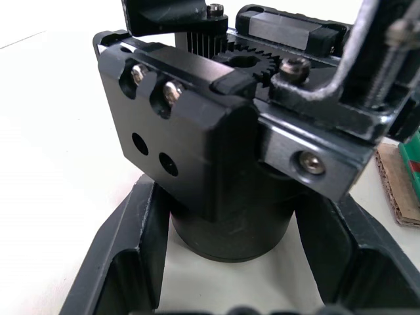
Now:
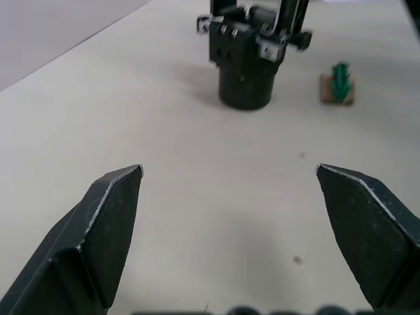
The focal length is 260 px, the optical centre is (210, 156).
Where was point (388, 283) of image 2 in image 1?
on the gripper
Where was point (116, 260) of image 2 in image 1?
on the gripper
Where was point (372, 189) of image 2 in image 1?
on the gripper
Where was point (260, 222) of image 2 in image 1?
out of view
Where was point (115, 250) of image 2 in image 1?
on the gripper
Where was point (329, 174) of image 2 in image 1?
on the gripper
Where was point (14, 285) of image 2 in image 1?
on the gripper
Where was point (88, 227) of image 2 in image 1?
on the gripper
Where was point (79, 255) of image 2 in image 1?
on the gripper
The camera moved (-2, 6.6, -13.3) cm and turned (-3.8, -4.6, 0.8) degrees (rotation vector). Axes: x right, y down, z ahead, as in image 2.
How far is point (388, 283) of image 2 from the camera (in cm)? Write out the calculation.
Match in image 1: it moves with the camera, so can't triangulate
Depth by eye ~ 6.3 cm
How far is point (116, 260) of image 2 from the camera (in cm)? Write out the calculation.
Match in image 1: it moves with the camera, so can't triangulate
Depth by eye ~ 7.3 cm
